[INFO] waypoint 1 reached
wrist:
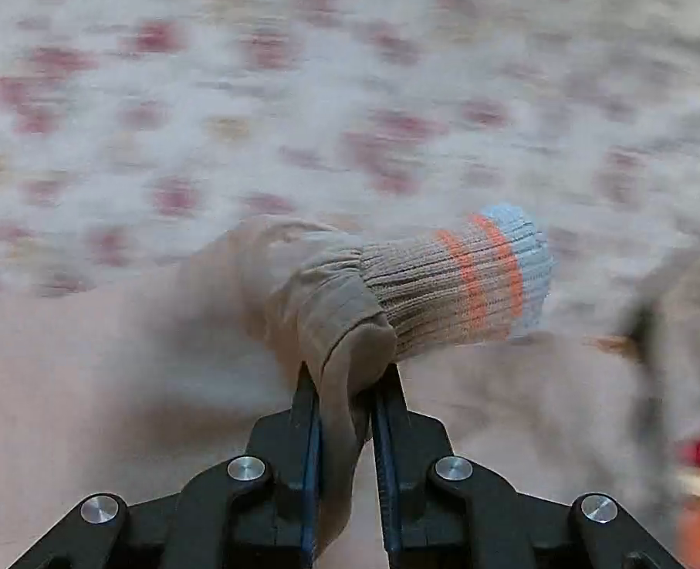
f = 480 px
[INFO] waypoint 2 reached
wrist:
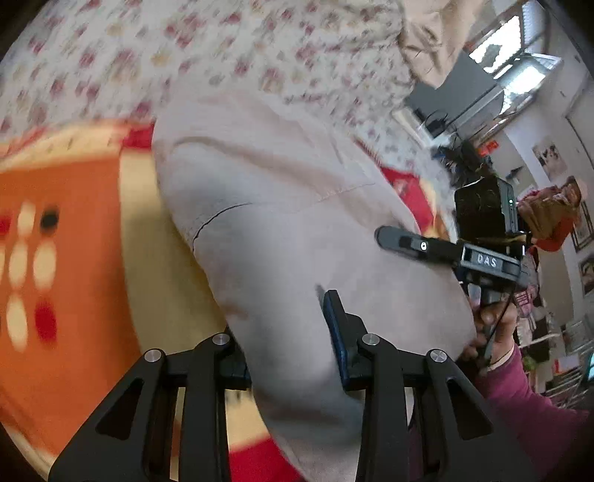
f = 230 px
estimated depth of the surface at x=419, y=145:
0.565 m
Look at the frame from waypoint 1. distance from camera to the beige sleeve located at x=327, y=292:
0.130 m
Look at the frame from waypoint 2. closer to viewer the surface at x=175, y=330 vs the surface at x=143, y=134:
the surface at x=175, y=330
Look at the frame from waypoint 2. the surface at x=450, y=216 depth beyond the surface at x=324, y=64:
0.069 m
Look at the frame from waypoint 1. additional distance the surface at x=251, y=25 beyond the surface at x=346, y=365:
0.159 m
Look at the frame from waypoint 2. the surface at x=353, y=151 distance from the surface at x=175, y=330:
0.231 m
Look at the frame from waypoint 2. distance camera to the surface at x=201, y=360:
0.066 m
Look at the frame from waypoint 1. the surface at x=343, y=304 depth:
0.127 m
